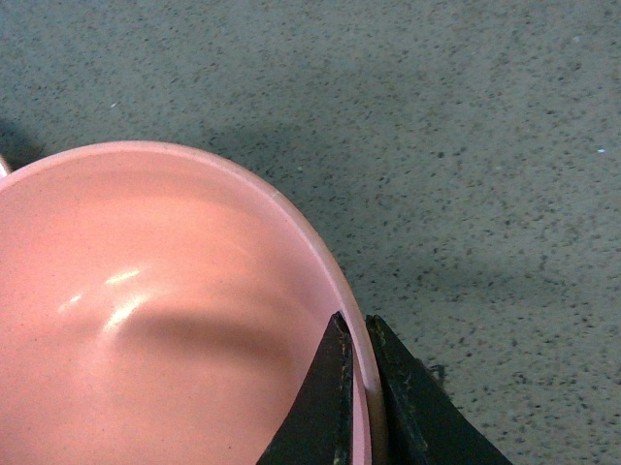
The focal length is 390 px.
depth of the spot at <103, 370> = 13.8 cm
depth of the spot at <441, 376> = 16.7 cm
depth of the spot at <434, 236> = 18.5 cm
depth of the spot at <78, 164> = 10.5 cm
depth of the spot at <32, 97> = 24.7 cm
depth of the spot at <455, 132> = 19.8 cm
